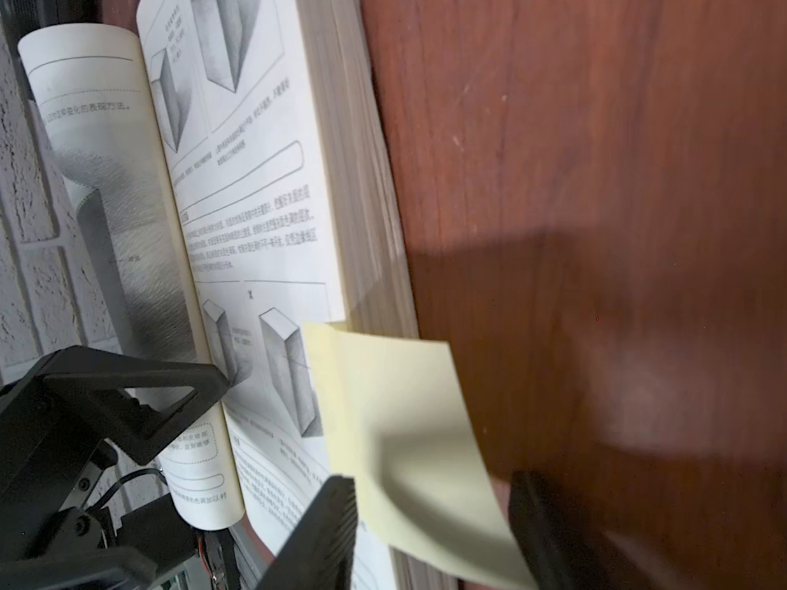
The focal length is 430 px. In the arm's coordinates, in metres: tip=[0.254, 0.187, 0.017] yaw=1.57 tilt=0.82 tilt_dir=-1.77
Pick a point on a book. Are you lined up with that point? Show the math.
Book: at (212, 124)
Spot straight below the gripper: (440, 501)
Error right in the picture: about -0.125 m
Error up in the picture: about 0.071 m
Picture right, in the arm's axes = (cos(yaw), sin(yaw)) = (cos(1.57), sin(1.57)) = (0.001, 1.000)
Picture up, in the arm's axes = (-sin(yaw), cos(yaw)) = (-1.000, 0.001)
Move = error right * picture right + error up * picture up = -0.125 * (0.001, 1.000) + 0.071 * (-1.000, 0.001) = (-0.071, -0.125) m
Goal = tip + move = (0.254, 0.187) + (-0.071, -0.125) = (0.183, 0.062) m
Distance to move = sqrt((-0.071)^2 + (-0.125)^2) = 0.144 m
Lined up (within 0.02 m)? 0.144 >= 0.02, so no
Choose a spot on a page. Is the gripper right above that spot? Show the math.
Page: at (81, 60)
Spot straight below the gripper: (440, 501)
Error right in the picture: about -0.223 m
Error up in the picture: about 0.095 m
Picture right, in the arm's axes = (cos(yaw), sin(yaw)) = (cos(1.57), sin(1.57)) = (0.001, 1.000)
Picture up, in the arm's axes = (-sin(yaw), cos(yaw)) = (-1.000, 0.001)
Move = error right * picture right + error up * picture up = -0.223 * (0.001, 1.000) + 0.095 * (-1.000, 0.001) = (-0.095, -0.223) m
Goal = tip + move = (0.254, 0.187) + (-0.095, -0.223) = (0.159, -0.036) m
Distance to move = sqrt((-0.095)^2 + (-0.223)^2) = 0.242 m
Lined up (within 0.02 m)? 0.242 >= 0.02, so no
